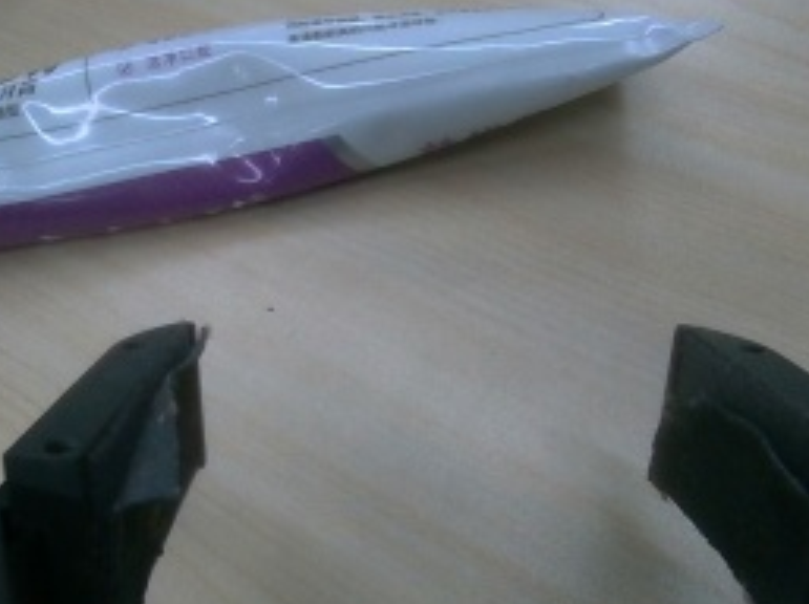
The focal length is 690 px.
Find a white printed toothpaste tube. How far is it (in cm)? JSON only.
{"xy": [165, 130], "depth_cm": 14.5}
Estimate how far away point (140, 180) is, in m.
0.146
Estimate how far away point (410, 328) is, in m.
0.141
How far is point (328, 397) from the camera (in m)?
0.137
